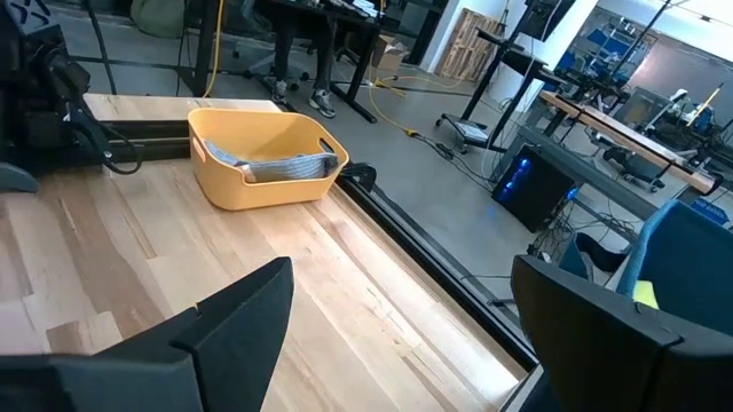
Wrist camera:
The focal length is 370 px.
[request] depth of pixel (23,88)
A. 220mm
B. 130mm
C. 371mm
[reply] C
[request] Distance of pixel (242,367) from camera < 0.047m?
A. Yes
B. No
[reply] B
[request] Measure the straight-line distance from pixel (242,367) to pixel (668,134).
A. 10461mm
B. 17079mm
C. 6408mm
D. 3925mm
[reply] D
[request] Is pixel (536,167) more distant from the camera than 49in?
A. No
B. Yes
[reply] B
